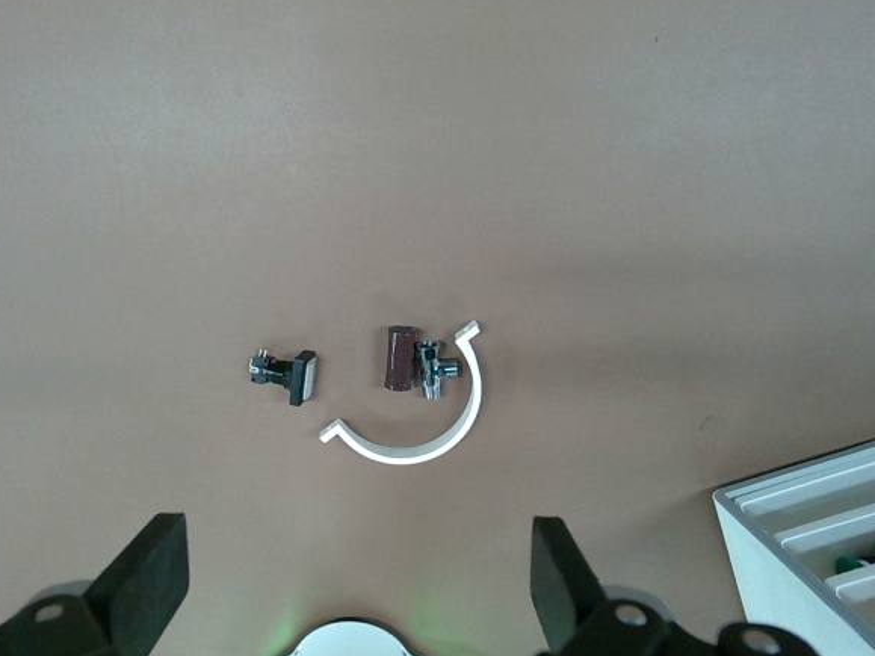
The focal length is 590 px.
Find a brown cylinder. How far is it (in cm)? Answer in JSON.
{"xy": [399, 372], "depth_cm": 57.9}
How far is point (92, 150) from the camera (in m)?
0.557
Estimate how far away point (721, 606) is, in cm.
67.1
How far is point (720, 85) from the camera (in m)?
0.536
